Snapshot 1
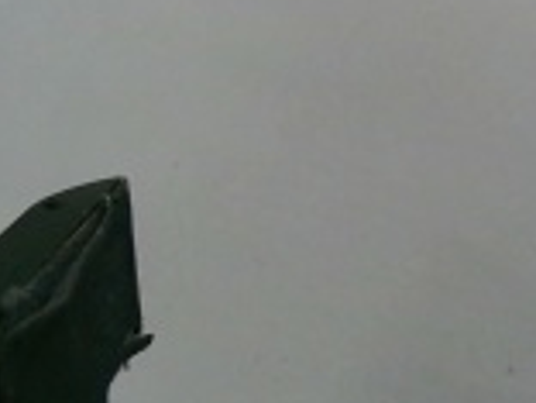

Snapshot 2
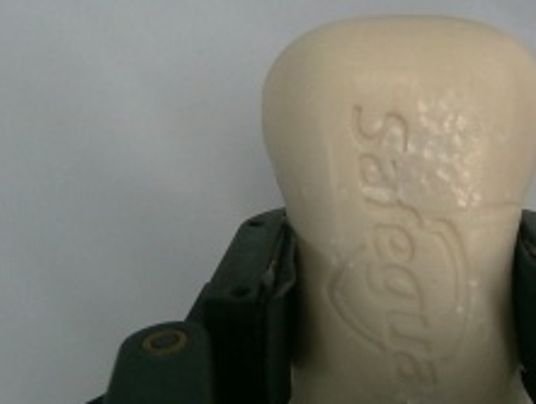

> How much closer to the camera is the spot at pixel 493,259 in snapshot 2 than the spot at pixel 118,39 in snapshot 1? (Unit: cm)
12.4 cm
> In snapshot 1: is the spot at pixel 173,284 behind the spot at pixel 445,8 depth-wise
no
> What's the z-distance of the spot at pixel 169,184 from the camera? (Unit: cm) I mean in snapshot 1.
approximately 18.0 cm
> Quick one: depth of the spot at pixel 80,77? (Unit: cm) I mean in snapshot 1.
approximately 19.8 cm
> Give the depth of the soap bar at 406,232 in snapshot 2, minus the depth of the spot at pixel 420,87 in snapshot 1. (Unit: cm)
-10.8 cm
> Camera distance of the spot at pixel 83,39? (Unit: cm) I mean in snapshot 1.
approximately 20.4 cm
